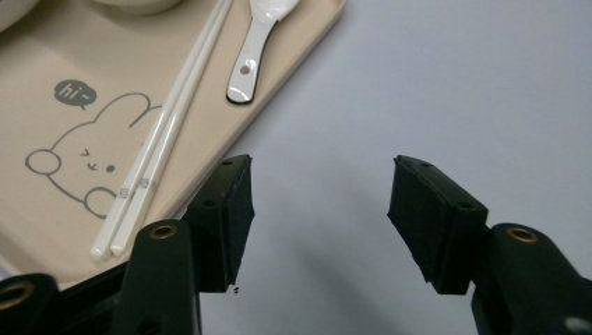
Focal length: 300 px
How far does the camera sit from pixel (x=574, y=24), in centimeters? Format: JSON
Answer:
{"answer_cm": 22.2}
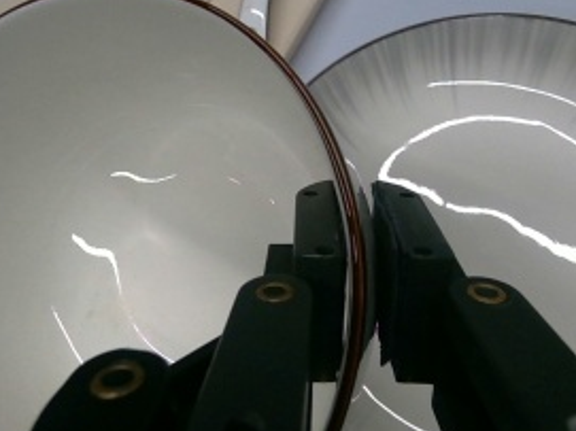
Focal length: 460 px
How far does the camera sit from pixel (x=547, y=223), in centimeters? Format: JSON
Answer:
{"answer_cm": 17.0}
